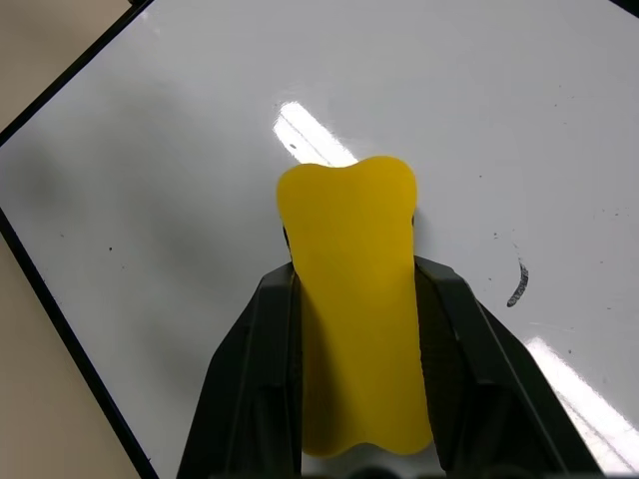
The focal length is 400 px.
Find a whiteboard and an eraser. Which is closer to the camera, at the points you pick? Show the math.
Whiteboard: pixel (199, 150), depth ≈ 13.5 cm
Eraser: pixel (354, 299), depth ≈ 8.9 cm
Compare the depths: 8.9 < 13.5
Closer: eraser
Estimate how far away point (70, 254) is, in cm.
13.6
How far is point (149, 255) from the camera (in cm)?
13.0
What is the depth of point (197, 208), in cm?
13.1
